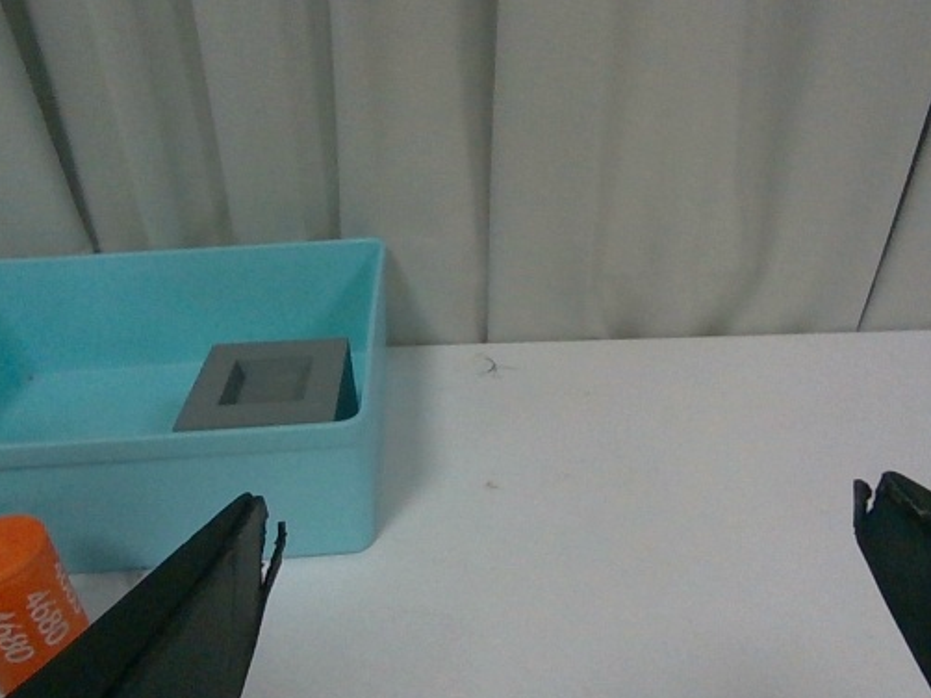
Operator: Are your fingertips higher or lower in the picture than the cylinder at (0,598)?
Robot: Higher.
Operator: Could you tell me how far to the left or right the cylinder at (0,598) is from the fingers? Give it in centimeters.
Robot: Left 21.5 cm.
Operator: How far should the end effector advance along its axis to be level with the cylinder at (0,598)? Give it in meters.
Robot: 0.141 m.
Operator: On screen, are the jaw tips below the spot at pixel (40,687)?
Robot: No.
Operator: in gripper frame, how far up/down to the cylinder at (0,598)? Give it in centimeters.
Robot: Down 18.9 cm.
